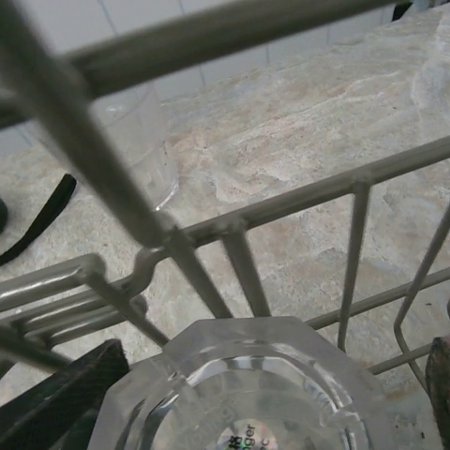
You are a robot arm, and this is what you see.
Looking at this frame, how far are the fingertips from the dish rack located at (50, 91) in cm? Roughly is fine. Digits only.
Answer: 8
